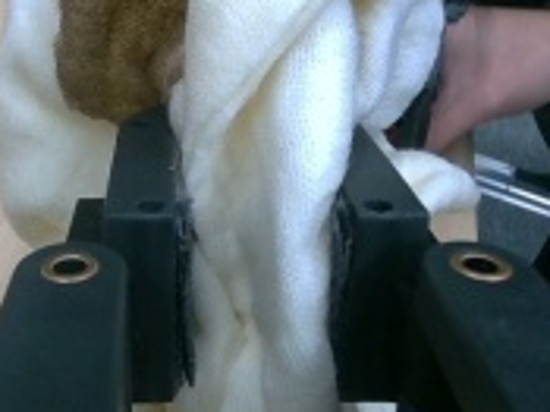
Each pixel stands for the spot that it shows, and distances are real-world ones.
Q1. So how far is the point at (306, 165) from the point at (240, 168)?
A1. 1.0 cm

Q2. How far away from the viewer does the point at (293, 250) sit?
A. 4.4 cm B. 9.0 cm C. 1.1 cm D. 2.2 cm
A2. B

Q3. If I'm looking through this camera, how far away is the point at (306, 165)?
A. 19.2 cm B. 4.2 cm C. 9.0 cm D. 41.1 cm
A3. C

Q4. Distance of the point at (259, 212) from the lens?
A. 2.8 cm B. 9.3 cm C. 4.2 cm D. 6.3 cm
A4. B

